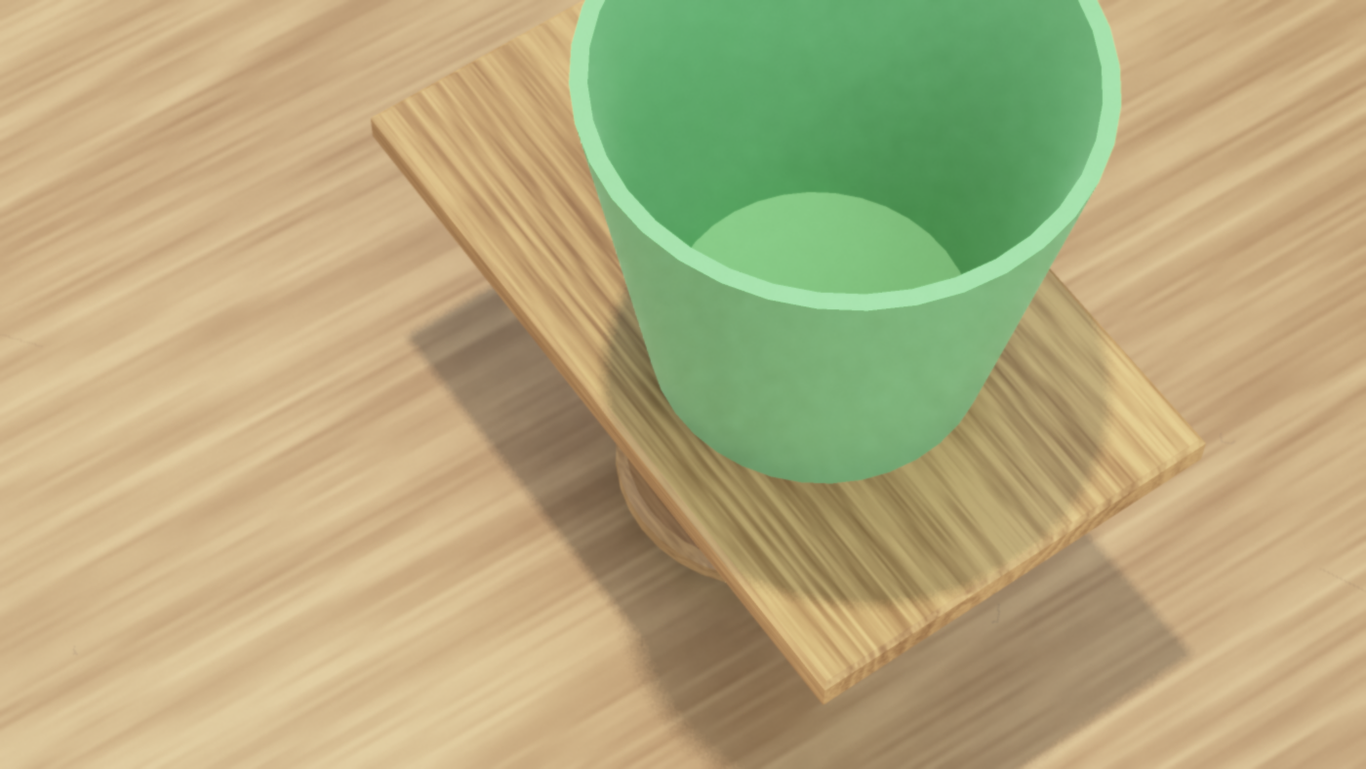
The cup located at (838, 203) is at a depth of 24 in.
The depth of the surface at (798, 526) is 23 in.
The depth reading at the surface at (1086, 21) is 21 in.
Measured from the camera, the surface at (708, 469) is 23 in away.
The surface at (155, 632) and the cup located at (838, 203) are 6 in apart.
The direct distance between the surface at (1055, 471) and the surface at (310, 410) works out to 7 in.
